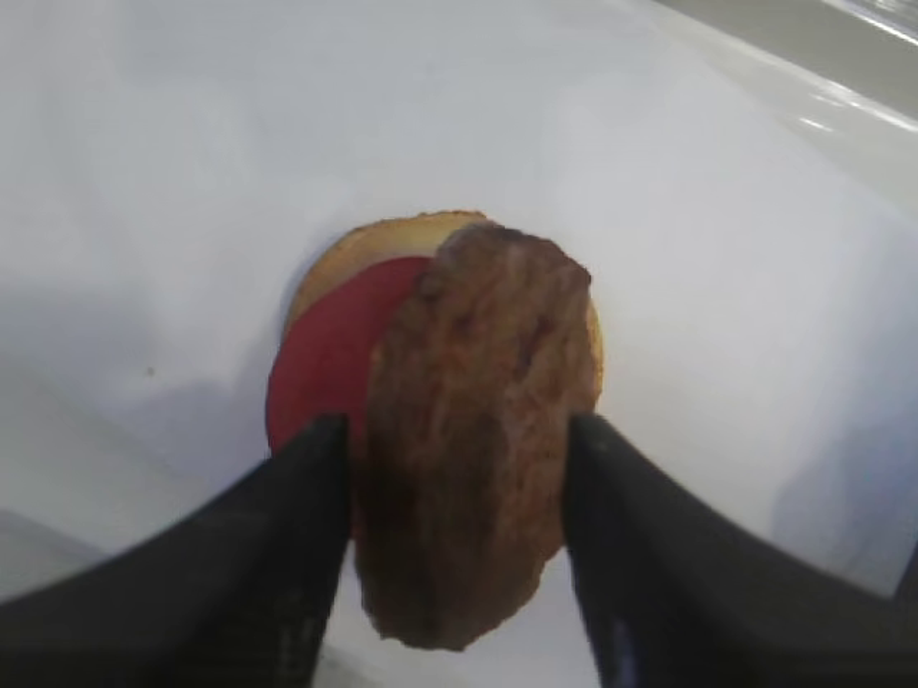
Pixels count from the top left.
The lateral move that lines the hand up with the dark-brown meat patty @ [474, 430] is 0.1 in right.
The up/down offset of the dark-brown meat patty @ [474, 430] from the tool axis, in the gripper frame, is 0.3 in up.
